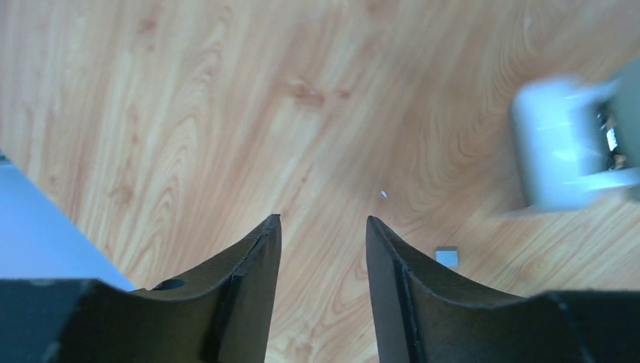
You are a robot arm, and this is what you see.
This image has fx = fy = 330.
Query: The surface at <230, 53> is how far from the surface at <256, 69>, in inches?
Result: 1.2
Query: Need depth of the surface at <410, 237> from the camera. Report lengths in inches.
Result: 9.6
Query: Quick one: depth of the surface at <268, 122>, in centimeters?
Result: 27.4
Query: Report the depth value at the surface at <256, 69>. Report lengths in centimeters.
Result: 26.7
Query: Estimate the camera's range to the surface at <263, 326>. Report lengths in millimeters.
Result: 106
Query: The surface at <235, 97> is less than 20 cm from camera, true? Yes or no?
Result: No.
